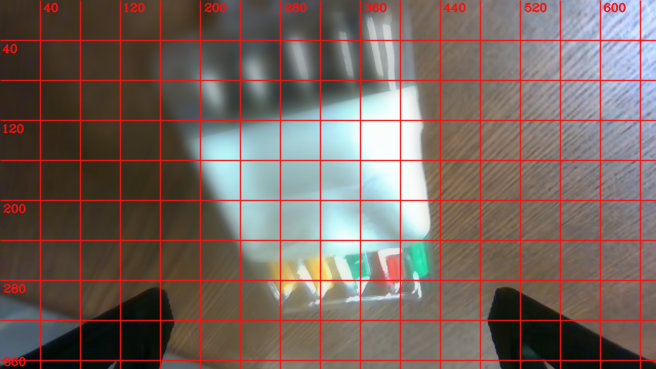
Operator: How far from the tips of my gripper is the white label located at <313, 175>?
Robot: 1.5 in
